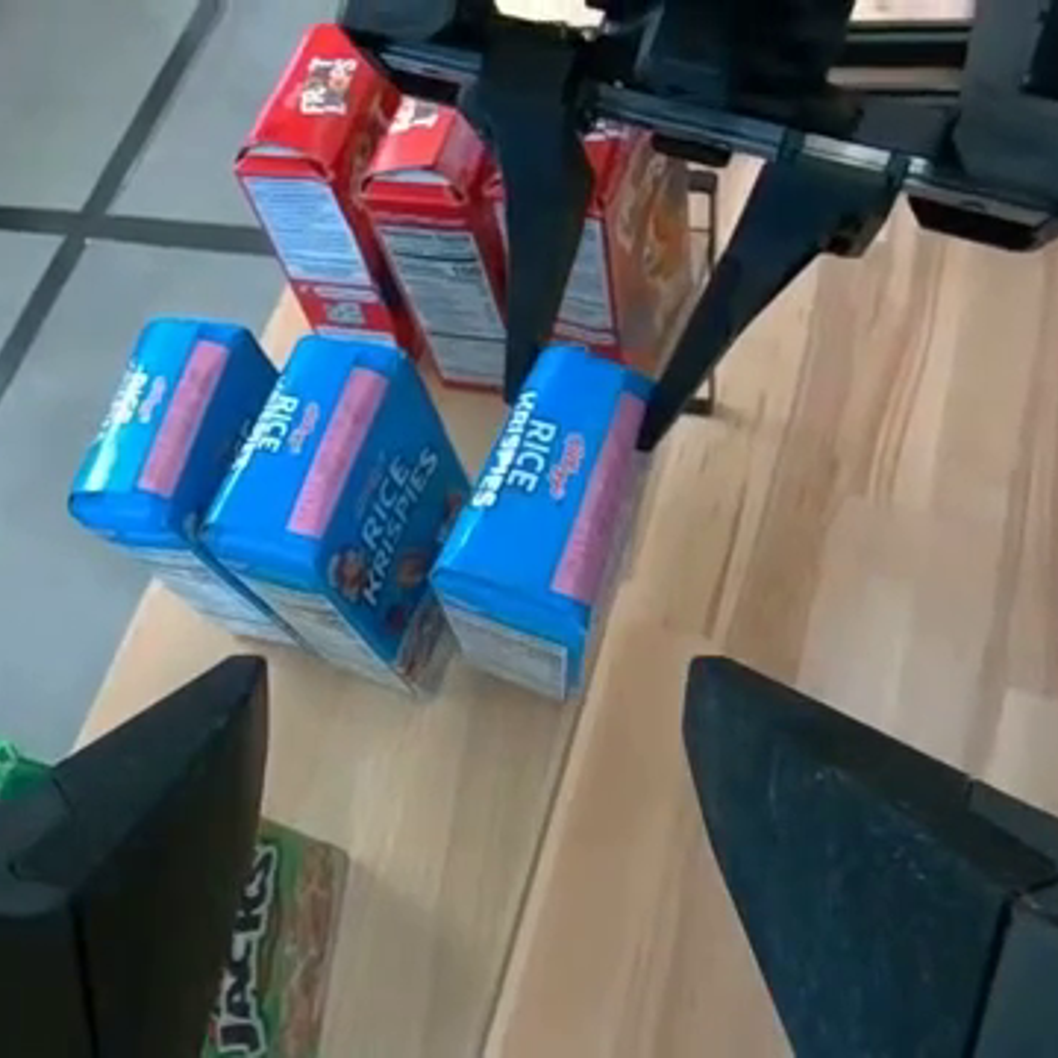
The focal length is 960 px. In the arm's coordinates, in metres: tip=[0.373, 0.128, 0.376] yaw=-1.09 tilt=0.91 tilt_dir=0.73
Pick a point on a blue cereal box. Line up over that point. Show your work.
Blue cereal box: pixel (342, 498)
Spot straight below the gripper: (690, 981)
Gap right in the picture ≈ -0.064 m
Gap up in the picture ≈ 0.106 m
Picture right, in the arm's axes = (cos(yaw), sin(yaw)) = (cos(-1.09), sin(-1.09)) = (0.462, -0.887)
Picture up, in the arm's axes = (-sin(yaw), cos(yaw)) = (0.887, 0.462)
Move = gap right × picture right + gap up × picture up = -0.064 × (0.462, -0.887) + 0.106 × (0.887, 0.462) = (0.064, 0.106) m
New position = tip + move = (0.373, 0.128) + (0.064, 0.106) = (0.437, 0.234) m
Length of the move = √(0.064² + 0.106²) = 0.124 m
Lined up before the move (within 0.02 m)? 0.124 ≥ 0.02, so no
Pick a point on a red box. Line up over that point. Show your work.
Red box: pixel (333, 101)
Spot straight below the gripper: (690, 981)
Gap right in the picture ≈ -0.067 m
Gap up in the picture ≈ 0.263 m
Picture right, in the arm's axes = (cos(yaw), sin(yaw)) = (cos(-1.09), sin(-1.09)) = (0.462, -0.887)
Picture up, in the arm's axes = (-sin(yaw), cos(yaw)) = (0.887, 0.462)
Move = gap right × picture right + gap up × picture up = -0.067 × (0.462, -0.887) + 0.263 × (0.887, 0.462) = (0.202, 0.181) m
New position = tip + move = (0.373, 0.128) + (0.202, 0.181) = (0.575, 0.309) m
Length of the move = √(0.202² + 0.181²) = 0.271 m
Lined up before the move (within 0.02 m)? 0.271 ≥ 0.02, so no
